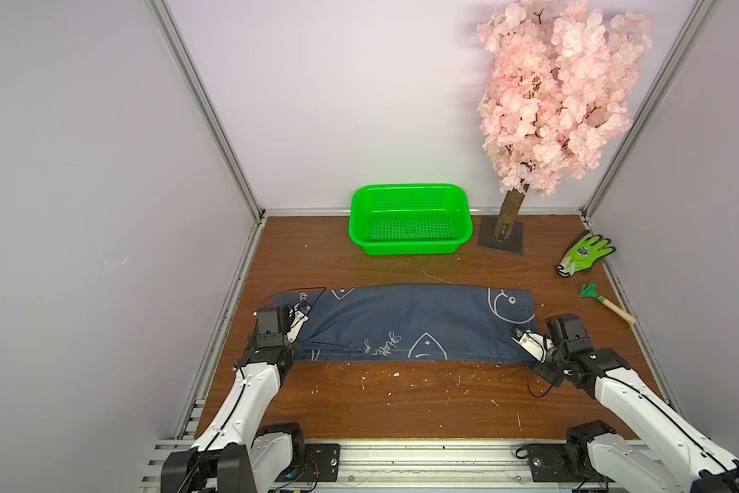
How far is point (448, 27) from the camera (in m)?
0.792
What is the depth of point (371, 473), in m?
0.740
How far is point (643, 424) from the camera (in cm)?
49.8
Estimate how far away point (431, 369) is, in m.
0.883
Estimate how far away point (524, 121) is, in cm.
72.8
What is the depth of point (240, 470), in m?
0.410
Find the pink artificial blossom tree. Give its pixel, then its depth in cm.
(562, 75), 66.1 cm
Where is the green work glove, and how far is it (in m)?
(591, 248), 1.109 m
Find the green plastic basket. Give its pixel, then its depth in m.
(393, 219), 1.211 m
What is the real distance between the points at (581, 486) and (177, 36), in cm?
132.1
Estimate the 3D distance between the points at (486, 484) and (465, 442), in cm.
8.5
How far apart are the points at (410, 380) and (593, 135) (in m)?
0.679
